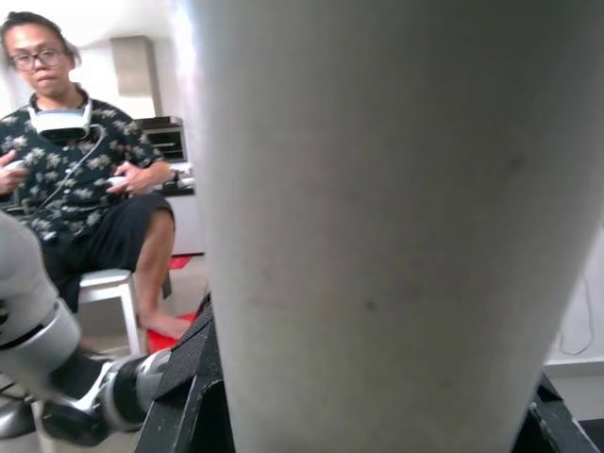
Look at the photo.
Operator: What depth would a depth sensor at the camera report for the surface at <78, 394>? Give it in centimetres. Digits only.
Robot: 31.7
Operator: What depth would a depth sensor at the camera report for the seated person at <85, 189>? Give it in centimetres. Digits only.
Robot: 119.0
Operator: What depth would a depth sensor at the camera report for the surface at <524, 105>? Give it in centimetres. Digits only.
Robot: 3.8
